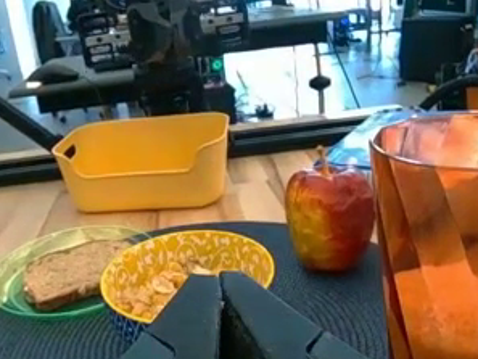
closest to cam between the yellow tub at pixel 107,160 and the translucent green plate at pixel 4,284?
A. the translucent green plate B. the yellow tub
A
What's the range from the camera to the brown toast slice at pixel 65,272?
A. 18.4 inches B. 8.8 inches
A
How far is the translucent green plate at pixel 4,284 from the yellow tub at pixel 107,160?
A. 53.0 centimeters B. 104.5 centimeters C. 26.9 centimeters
C
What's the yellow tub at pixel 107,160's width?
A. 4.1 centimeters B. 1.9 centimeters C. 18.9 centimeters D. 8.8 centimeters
C
